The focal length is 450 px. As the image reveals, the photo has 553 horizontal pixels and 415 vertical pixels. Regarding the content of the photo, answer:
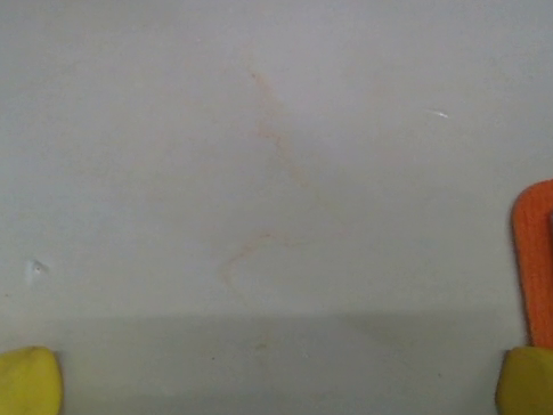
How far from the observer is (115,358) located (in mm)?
93

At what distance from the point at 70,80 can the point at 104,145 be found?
0.01m

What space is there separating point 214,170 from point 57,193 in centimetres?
3.3

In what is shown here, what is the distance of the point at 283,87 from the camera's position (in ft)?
0.29

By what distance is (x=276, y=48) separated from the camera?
8.7 centimetres

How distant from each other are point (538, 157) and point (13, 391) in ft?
0.35

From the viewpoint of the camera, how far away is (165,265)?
0.09 metres

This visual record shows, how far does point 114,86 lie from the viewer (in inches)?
3.49

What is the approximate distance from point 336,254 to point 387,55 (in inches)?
1.58

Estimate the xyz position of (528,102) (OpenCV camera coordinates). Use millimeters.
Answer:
(49, -20, 86)

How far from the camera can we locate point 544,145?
0.09 meters

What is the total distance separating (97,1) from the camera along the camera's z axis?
8.7cm

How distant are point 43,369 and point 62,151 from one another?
44 millimetres

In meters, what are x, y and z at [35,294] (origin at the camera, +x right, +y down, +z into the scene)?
(-0.050, 0.018, 0.093)

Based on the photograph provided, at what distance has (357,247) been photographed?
9.0cm

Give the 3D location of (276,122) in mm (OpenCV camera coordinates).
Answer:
(0, -17, 88)

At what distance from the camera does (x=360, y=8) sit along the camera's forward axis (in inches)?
3.38

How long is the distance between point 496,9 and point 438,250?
0.05 m
